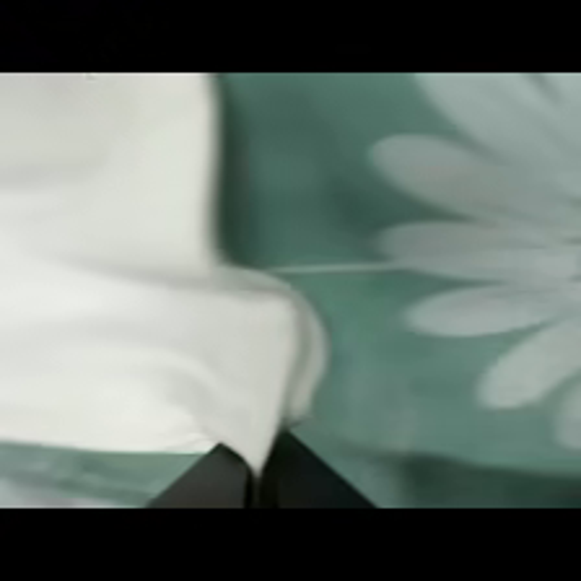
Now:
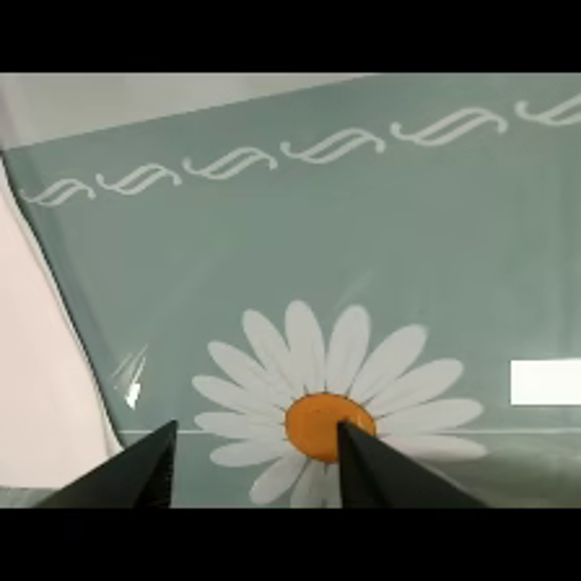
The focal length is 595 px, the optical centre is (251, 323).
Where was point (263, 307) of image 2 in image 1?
out of view
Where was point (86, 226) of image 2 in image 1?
out of view
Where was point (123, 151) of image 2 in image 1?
out of view
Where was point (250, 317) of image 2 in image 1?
out of view
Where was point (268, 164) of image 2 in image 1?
out of view
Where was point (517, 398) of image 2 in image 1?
out of view
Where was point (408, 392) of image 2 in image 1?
out of view
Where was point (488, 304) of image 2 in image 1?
out of view
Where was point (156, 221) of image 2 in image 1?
out of view
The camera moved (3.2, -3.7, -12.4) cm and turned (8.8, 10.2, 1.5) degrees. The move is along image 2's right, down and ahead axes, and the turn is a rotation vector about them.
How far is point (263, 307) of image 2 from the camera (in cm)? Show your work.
In image 1: out of view, so can't triangulate
Depth ~ 22.6 cm
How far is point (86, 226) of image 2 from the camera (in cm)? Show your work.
In image 1: out of view, so can't triangulate
Depth ~ 23.0 cm
